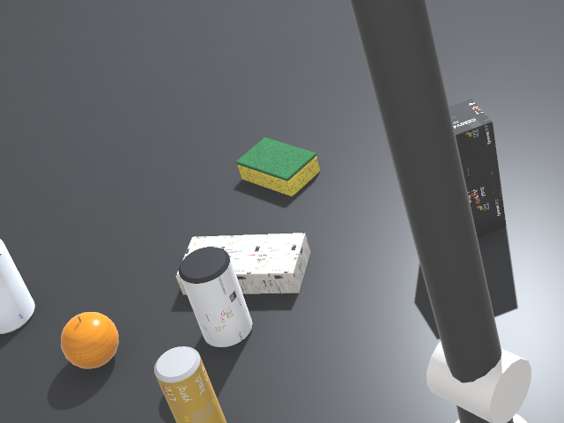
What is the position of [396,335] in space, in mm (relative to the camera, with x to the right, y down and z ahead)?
(141, 153, 1296)

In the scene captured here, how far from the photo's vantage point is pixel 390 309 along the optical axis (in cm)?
133.3

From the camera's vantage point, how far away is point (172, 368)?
1.148 metres

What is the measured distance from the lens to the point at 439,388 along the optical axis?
103.7cm

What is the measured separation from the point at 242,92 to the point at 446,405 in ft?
2.674

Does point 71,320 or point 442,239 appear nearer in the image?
point 442,239

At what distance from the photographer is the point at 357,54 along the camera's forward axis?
185.0 cm

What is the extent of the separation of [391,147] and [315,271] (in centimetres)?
60.1

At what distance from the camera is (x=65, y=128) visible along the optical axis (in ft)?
6.183

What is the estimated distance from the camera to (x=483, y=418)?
3.332 feet

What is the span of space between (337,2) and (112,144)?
0.536m

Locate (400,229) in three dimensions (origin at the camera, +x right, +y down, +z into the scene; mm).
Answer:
(164, 25, 1451)

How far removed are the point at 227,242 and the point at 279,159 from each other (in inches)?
7.62

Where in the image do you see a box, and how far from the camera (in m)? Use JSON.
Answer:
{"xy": [261, 260], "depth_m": 1.411}

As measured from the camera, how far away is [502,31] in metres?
1.797

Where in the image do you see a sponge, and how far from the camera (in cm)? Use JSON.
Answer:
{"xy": [278, 166], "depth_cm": 157.5}

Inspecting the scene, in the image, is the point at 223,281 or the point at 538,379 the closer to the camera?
the point at 538,379

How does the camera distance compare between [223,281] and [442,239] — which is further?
[223,281]

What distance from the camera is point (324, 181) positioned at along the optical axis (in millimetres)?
1580
